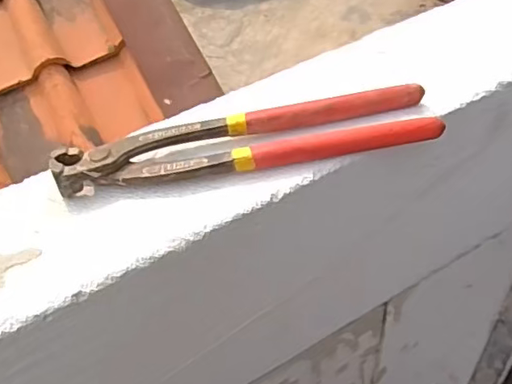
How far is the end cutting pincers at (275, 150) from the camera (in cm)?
31.5
